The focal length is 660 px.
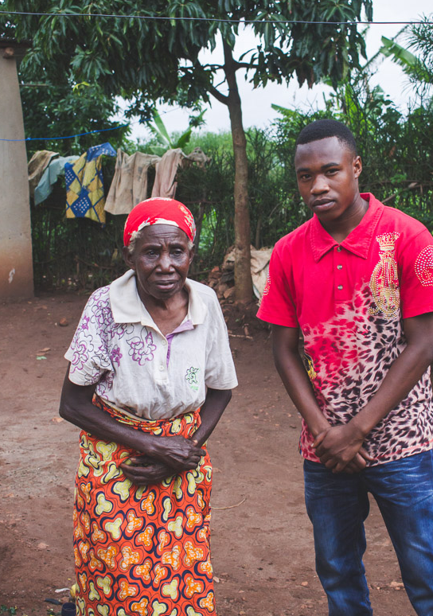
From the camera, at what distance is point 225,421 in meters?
6.14

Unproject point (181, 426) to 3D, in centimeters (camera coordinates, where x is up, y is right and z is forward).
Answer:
(-40, -12, 222)

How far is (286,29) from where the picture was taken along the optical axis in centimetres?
711

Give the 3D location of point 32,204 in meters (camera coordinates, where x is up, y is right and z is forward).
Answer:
(1.72, -3.05, 11.04)

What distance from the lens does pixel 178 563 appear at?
2.18m

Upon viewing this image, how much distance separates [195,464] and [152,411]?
0.75 ft

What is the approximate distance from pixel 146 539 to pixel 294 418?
419 centimetres

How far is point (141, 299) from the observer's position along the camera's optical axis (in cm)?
223

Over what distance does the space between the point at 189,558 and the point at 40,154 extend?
32.3ft

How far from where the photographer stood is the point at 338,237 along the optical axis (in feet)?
7.08

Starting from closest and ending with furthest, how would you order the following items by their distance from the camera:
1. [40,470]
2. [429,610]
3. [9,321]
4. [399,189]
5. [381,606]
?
[429,610]
[381,606]
[40,470]
[399,189]
[9,321]

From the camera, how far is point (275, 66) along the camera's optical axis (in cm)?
769

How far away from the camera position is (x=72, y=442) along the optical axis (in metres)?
5.46

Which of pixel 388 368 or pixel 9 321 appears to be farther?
pixel 9 321

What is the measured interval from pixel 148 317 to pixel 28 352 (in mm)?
6501

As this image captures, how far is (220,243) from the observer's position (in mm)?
9593

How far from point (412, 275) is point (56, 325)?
7.81 metres

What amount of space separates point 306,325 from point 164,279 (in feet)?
1.61

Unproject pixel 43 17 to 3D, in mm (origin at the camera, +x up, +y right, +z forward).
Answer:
(3348, -1990, 7656)

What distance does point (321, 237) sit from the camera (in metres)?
2.17

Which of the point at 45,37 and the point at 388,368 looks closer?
the point at 388,368

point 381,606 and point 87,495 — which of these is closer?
point 87,495

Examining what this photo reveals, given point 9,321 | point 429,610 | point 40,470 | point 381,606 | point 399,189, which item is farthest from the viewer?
point 9,321
